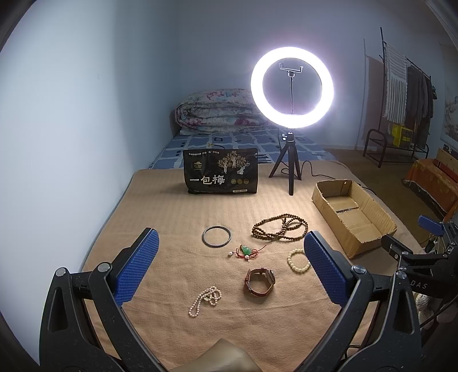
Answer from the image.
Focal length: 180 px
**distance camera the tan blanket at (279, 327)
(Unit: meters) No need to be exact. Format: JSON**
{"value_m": 0.21}

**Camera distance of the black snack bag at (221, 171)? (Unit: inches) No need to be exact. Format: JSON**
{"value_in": 22}

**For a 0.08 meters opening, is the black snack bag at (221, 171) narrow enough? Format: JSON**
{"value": false}

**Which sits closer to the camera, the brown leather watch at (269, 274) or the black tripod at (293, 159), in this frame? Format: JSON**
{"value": "brown leather watch"}

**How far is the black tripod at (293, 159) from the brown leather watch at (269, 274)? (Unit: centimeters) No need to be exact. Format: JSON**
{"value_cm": 38}

